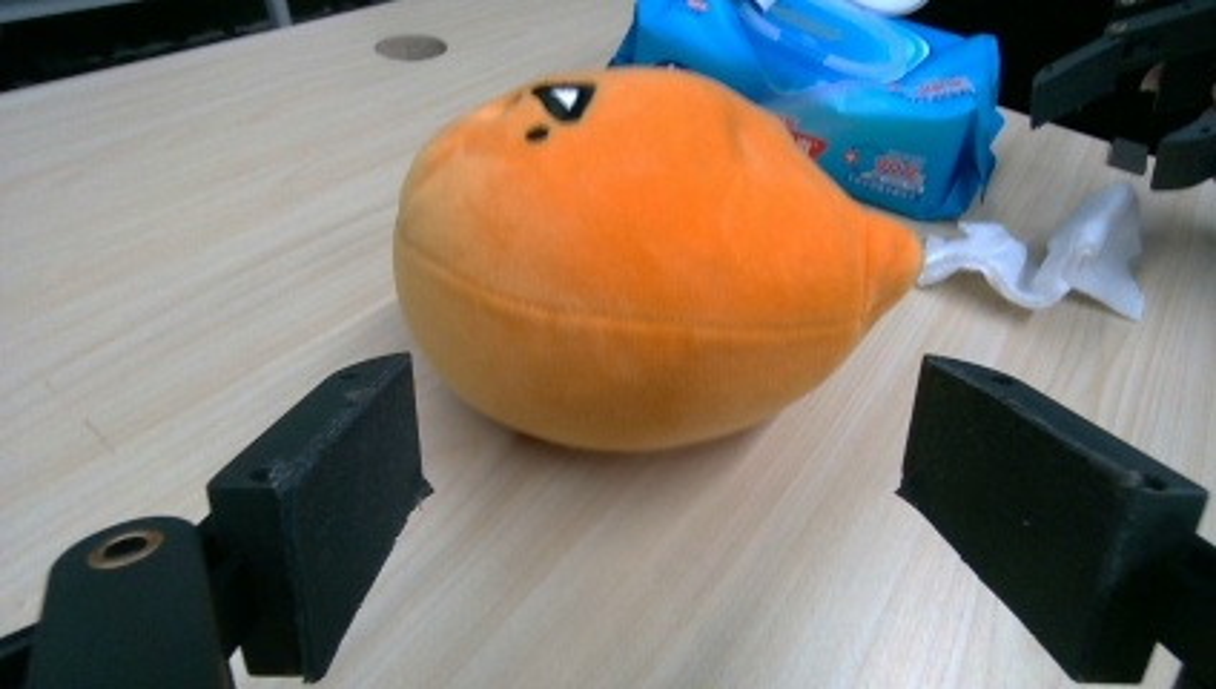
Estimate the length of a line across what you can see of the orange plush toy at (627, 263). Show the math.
Physical size ≈ 10.9 cm
Endpoints: (500, 418), (756, 108)
Size in the image = √((756 − 500)² + (418 − 108)²) = 402 px
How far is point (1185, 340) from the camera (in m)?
0.274
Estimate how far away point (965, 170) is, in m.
0.306
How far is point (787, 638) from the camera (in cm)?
16.9
